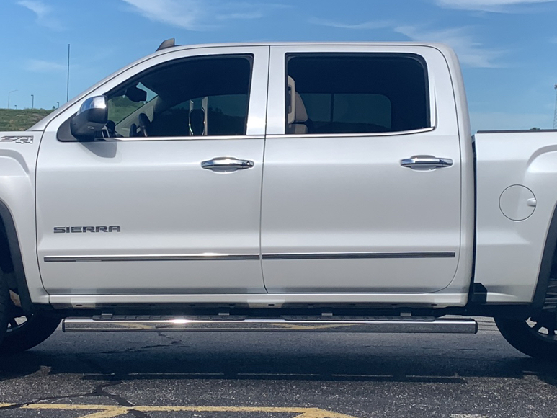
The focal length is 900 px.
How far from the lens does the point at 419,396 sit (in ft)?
17.3

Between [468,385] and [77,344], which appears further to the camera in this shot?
[77,344]

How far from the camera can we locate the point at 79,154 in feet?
17.9

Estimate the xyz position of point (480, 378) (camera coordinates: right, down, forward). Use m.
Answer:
(1.33, 1.11, 5.89)

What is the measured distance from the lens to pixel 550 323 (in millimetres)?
6132

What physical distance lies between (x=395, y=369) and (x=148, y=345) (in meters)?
2.21

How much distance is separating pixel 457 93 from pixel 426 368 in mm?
1961

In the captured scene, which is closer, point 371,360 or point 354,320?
point 354,320

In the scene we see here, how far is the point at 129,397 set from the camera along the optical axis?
519cm

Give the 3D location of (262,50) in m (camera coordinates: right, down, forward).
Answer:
(-0.10, -1.00, 5.69)

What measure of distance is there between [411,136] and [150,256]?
1705mm

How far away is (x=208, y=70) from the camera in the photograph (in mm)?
5744

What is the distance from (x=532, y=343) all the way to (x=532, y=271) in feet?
5.00

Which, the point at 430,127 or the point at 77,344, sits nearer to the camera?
the point at 430,127

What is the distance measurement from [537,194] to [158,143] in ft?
7.47

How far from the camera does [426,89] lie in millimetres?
5595

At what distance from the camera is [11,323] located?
20.6 feet

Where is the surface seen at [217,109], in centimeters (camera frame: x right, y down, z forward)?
(-38, -63, 567)

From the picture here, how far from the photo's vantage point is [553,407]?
5011 mm

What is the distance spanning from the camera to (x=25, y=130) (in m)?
5.57

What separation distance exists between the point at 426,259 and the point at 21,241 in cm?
241
